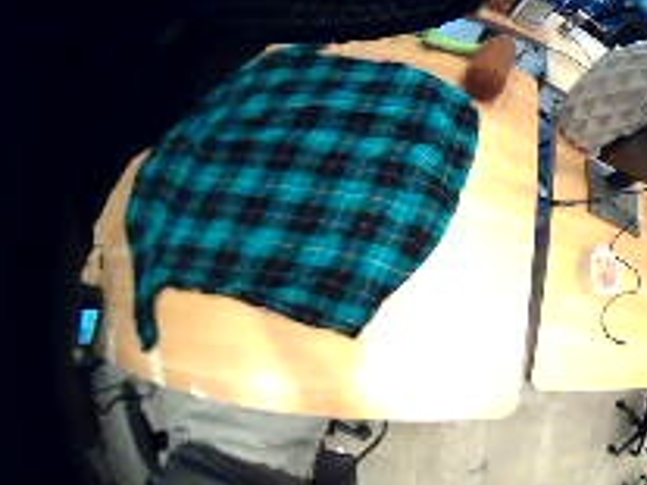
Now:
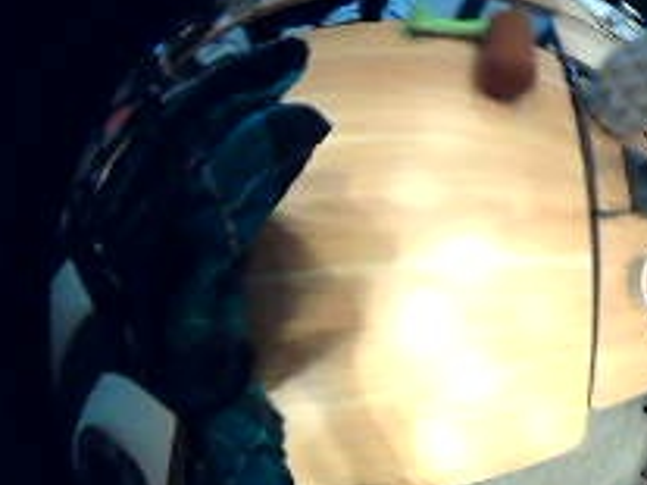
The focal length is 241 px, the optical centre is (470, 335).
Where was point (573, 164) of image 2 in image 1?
[527, 151]
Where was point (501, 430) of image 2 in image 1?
[427, 356]
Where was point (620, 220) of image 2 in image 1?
[574, 213]
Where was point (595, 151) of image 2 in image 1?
[557, 155]
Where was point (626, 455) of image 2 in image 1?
out of view
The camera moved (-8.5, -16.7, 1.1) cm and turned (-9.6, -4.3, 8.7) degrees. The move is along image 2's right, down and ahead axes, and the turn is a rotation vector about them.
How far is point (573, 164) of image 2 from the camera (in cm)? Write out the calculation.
Same point in image 1: (527, 151)
Lens distortion: too large to triangulate
Depth ≈ 32.0 cm
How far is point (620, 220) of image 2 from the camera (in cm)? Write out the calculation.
Same point in image 1: (574, 213)
Lens distortion: too large to triangulate
Depth ≈ 43.4 cm
